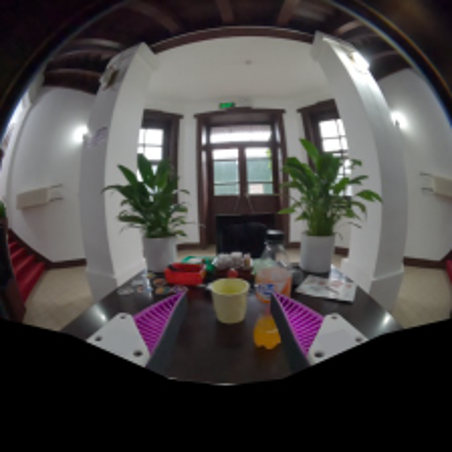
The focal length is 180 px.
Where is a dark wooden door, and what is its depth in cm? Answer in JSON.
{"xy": [241, 172], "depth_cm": 369.0}
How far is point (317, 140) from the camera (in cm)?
294.2
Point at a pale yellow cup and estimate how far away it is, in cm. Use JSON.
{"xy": [231, 299], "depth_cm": 38.1}
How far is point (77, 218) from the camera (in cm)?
249.8
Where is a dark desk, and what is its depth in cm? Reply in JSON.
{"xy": [202, 344], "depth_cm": 32.1}
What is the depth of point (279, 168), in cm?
347.1
